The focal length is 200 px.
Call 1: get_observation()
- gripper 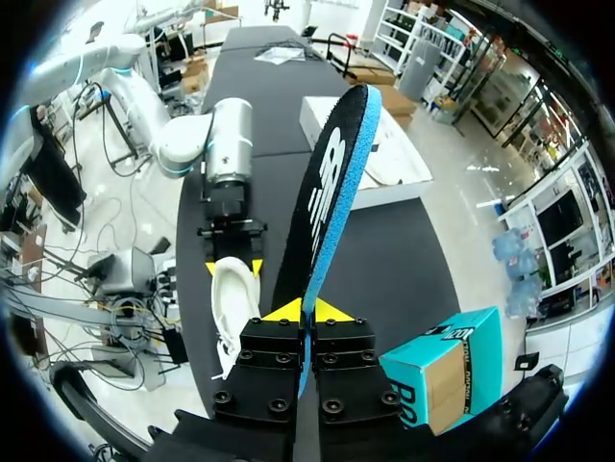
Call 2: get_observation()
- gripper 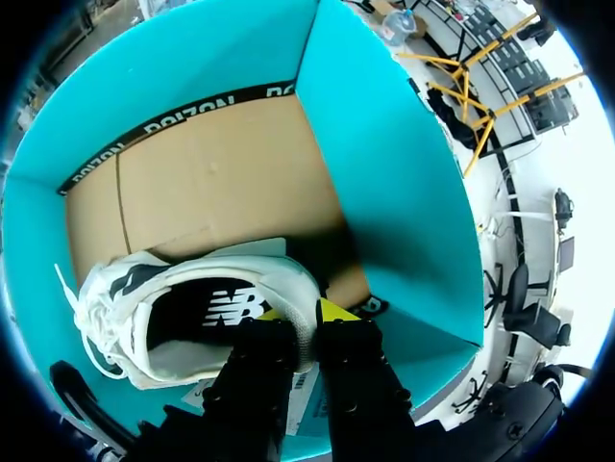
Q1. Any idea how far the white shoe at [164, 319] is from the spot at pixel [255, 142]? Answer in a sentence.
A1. As the crow flies, the white shoe at [164, 319] to the spot at pixel [255, 142] is 19.3 centimeters.

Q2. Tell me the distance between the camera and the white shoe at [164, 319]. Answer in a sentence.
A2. From the lens, the white shoe at [164, 319] is about 11.2 centimeters away.

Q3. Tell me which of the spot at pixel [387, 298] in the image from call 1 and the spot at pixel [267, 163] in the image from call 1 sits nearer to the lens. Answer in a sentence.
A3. Between the spot at pixel [387, 298] in the image from call 1 and the spot at pixel [267, 163] in the image from call 1, the one that comes first in depth is the spot at pixel [387, 298] in the image from call 1.

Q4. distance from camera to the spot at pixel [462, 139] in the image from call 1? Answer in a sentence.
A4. The distance between the camera and the spot at pixel [462, 139] in the image from call 1 comes out to 241.8 centimeters.

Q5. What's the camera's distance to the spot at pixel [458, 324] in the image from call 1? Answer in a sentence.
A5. The distance between the lens and the spot at pixel [458, 324] in the image from call 1 is 33.6 centimeters.

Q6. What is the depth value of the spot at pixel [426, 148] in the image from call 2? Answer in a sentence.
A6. The spot at pixel [426, 148] in the image from call 2 lies at roughly 9.0 centimeters from the camera.

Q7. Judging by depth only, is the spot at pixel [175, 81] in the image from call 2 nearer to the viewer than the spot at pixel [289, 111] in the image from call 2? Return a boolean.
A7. true

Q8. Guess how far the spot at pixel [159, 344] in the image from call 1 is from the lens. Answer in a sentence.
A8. The distance between the lens and the spot at pixel [159, 344] in the image from call 1 is 75.7 centimeters.

